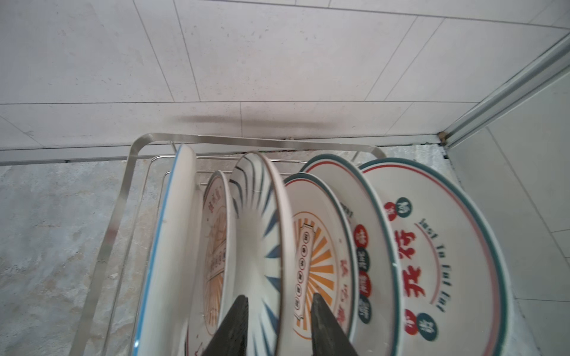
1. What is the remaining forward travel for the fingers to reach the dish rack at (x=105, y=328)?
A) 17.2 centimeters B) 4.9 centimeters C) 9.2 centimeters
C) 9.2 centimeters
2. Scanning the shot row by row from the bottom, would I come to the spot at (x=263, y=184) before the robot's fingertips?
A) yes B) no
B) no
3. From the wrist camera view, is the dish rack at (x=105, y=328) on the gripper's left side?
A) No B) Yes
B) Yes
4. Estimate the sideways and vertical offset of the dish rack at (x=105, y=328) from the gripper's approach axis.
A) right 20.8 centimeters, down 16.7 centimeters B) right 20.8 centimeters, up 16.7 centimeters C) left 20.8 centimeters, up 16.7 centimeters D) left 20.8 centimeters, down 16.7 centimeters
D) left 20.8 centimeters, down 16.7 centimeters
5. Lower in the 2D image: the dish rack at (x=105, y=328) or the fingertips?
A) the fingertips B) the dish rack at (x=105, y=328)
B) the dish rack at (x=105, y=328)
